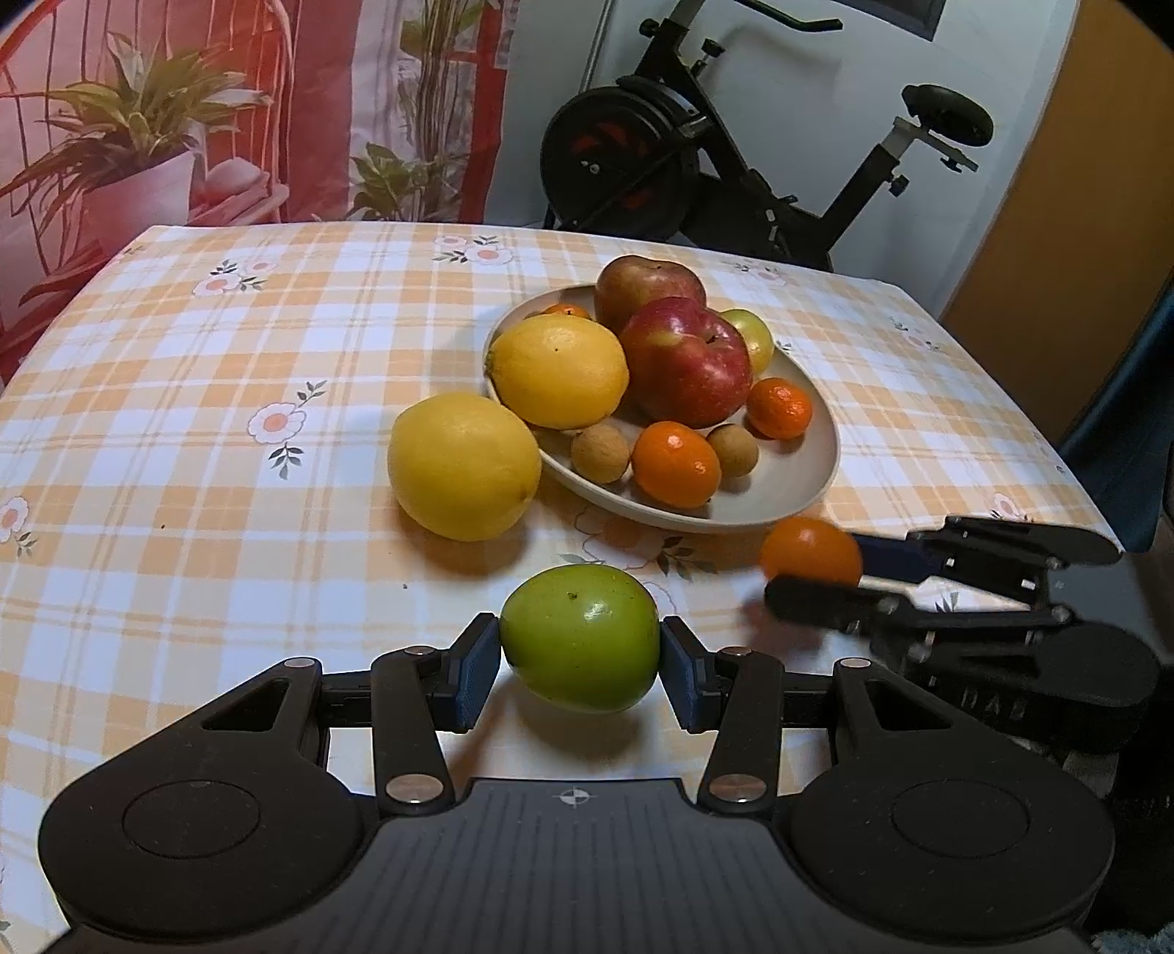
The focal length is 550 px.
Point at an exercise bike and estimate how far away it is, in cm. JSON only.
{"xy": [728, 150], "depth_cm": 105.1}
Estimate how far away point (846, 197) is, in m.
0.950
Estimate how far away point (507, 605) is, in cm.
14.7
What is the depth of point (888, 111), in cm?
94.9
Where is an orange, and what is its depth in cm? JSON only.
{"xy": [811, 551], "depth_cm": 18.5}
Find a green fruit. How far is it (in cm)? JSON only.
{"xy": [579, 635], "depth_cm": 13.2}
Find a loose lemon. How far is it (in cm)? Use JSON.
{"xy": [461, 466], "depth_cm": 18.8}
